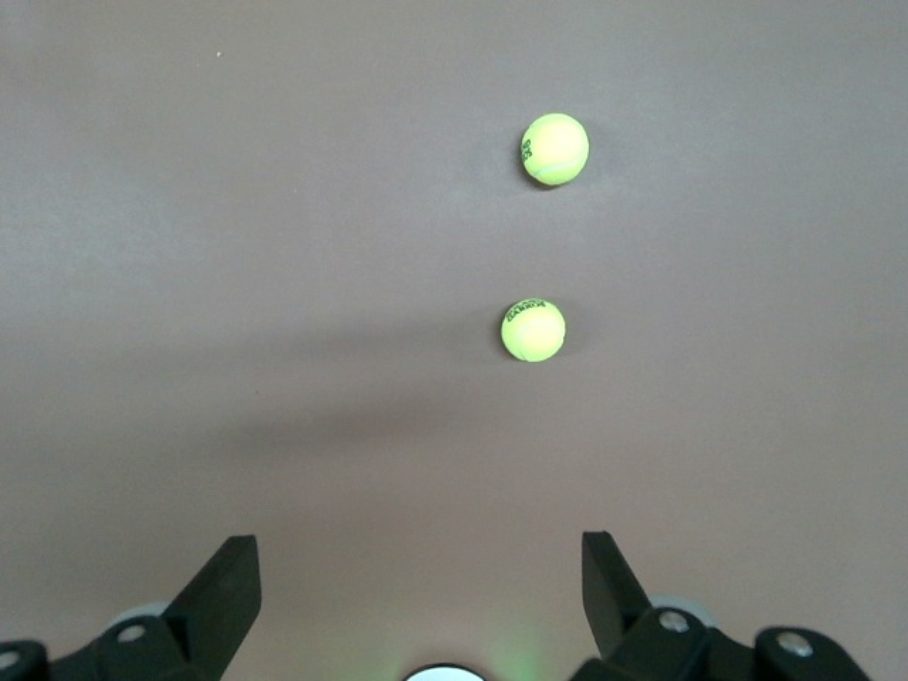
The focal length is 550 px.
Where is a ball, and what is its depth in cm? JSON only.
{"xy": [554, 145], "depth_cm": 53.5}
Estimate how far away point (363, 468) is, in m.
0.66
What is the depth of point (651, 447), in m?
0.65
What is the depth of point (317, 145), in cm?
59.2
